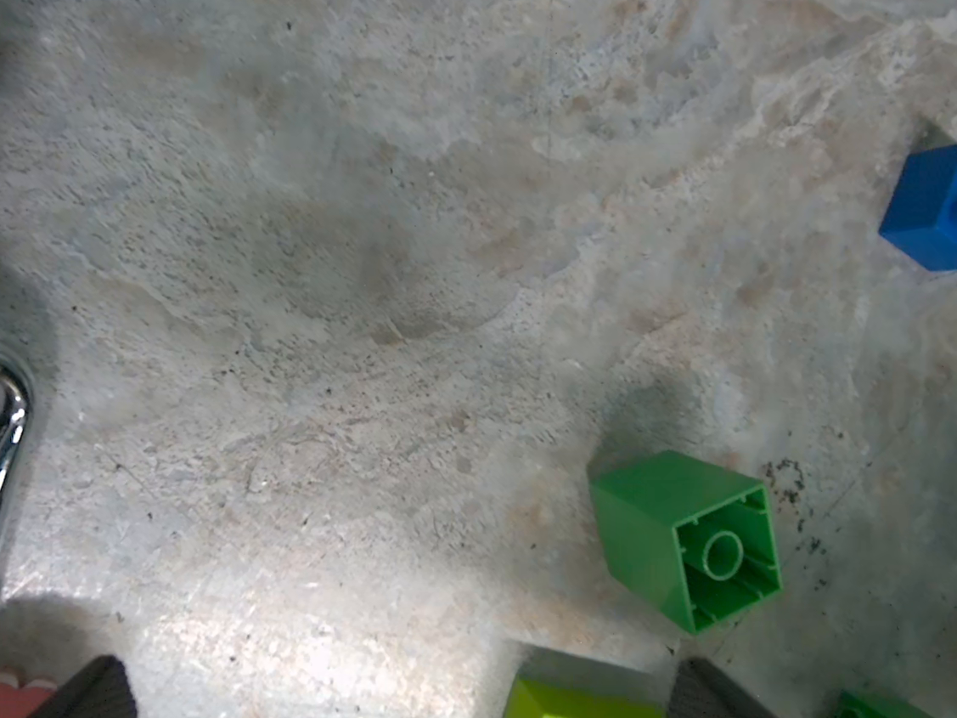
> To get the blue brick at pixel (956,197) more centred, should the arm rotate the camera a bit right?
yes
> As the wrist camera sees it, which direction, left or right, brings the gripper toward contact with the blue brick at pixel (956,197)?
right
